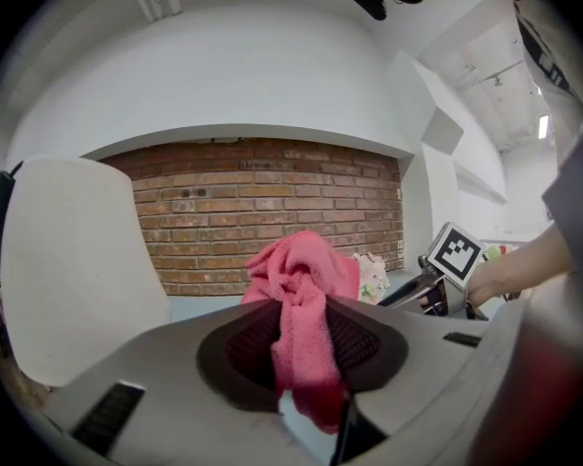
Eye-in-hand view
Of pixel 164,315 and pixel 416,205, nearest the camera position is pixel 164,315.
Seen from the camera, pixel 344,144 lies at a depth of 0.59 m.
The front-to-back separation from pixel 223,206 back to pixel 342,210 is 0.11 m.
From the viewpoint of this photo, pixel 298,298 is 0.09 m away.
Looking through the camera, pixel 237,162 is about 0.56 m away.
